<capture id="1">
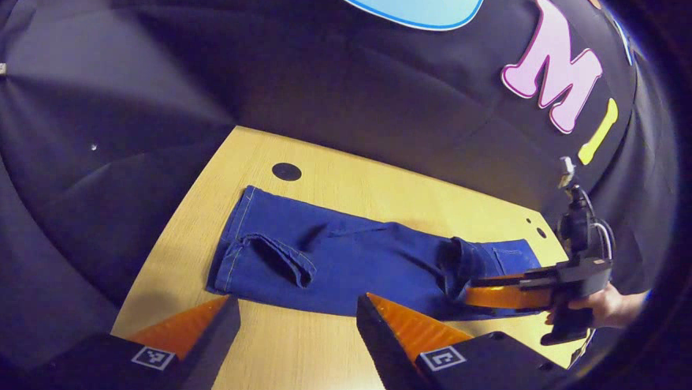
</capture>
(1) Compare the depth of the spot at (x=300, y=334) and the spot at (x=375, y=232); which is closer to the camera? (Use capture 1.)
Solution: the spot at (x=300, y=334)
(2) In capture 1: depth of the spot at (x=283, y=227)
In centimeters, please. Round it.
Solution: 35 cm
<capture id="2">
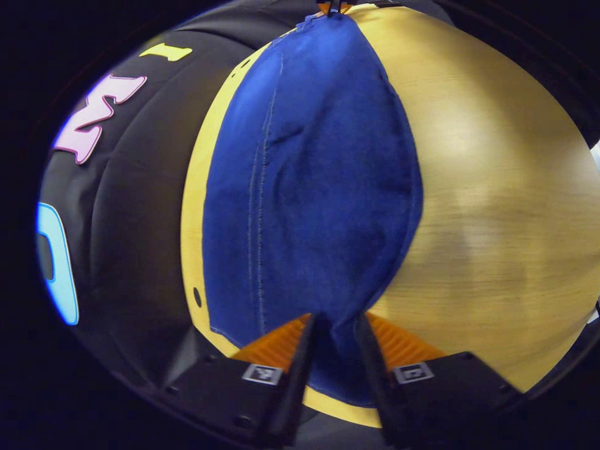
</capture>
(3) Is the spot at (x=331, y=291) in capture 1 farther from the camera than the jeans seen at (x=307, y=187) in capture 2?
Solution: yes
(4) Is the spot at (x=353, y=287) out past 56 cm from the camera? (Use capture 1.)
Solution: no
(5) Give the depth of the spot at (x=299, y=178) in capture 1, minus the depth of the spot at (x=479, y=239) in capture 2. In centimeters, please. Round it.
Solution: 35 cm
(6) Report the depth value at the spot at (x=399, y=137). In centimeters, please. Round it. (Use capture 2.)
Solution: 13 cm
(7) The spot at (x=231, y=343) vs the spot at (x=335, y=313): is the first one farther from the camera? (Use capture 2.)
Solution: yes
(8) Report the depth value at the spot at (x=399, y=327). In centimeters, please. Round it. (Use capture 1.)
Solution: 11 cm
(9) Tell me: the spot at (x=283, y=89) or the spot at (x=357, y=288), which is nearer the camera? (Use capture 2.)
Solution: the spot at (x=357, y=288)
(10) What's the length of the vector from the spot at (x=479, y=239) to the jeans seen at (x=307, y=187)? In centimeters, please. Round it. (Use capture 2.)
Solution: 15 cm
